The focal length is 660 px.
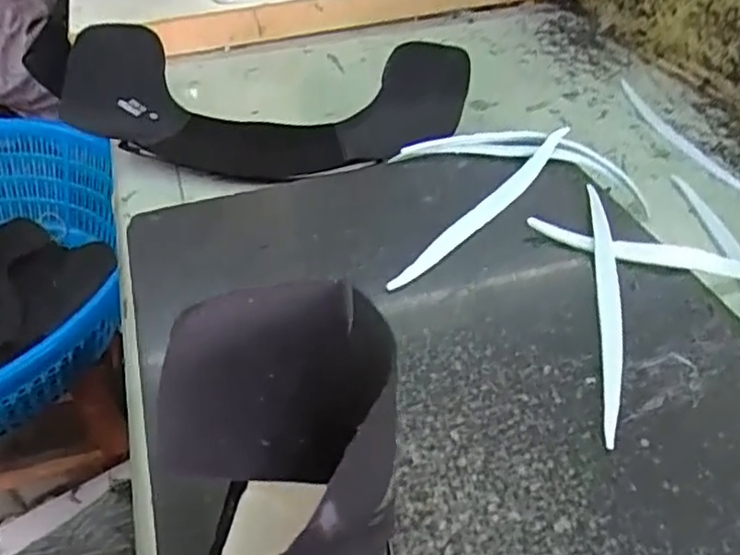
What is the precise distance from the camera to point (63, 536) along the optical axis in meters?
0.427

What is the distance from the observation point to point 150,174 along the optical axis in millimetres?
509

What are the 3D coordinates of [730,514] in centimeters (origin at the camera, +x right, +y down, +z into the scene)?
(14.3, 9.4, 26.1)

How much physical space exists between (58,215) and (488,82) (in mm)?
630

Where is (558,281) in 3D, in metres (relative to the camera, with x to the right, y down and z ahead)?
(0.105, 0.002, 0.366)

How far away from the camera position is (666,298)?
0.353 m

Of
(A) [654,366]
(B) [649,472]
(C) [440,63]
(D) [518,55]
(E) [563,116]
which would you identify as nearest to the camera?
(B) [649,472]

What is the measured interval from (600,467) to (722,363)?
0.301ft

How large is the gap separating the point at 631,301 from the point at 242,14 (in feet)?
1.852

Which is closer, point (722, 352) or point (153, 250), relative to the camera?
point (722, 352)

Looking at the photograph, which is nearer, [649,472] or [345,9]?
[649,472]

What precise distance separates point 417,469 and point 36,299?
607 mm

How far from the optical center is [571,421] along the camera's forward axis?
0.294m

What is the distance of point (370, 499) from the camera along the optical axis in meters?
0.168

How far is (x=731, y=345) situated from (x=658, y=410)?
6.1 centimetres

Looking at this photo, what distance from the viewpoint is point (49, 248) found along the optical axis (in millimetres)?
720

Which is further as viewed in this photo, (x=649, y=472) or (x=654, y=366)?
(x=654, y=366)

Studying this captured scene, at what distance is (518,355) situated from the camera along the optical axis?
1.055ft

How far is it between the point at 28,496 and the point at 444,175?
733 mm

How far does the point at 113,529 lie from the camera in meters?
0.411

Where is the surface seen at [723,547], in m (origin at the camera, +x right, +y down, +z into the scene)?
(0.135, 0.103, 0.251)

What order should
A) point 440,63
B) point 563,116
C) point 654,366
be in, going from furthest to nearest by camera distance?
point 563,116
point 440,63
point 654,366

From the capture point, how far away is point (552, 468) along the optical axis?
277 millimetres
